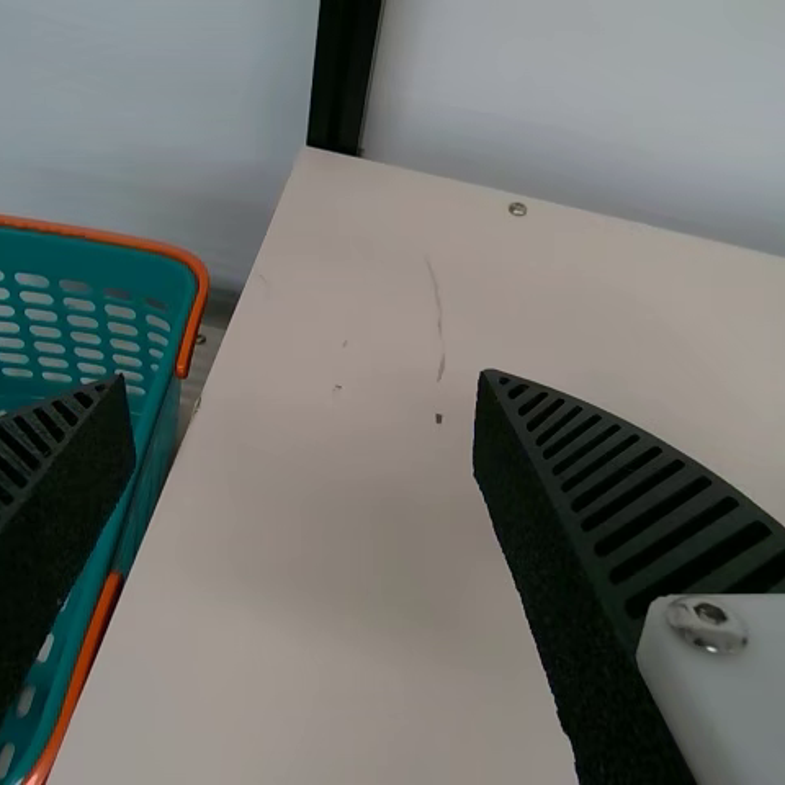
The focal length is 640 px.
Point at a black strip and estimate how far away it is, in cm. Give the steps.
Location: (347, 33)
Opposite edges: (314, 70), (371, 78)
Size in the image = √((371 − 314)² + (78 − 70)²) = 58 px
Physical size ≈ 4.1 cm
Distance from the camera = focal length × physical size / size in the image = 640 × 4.1 / 58 = 45.2 cm
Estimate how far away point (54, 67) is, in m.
0.529
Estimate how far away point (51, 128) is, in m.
0.575
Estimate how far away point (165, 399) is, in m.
0.374
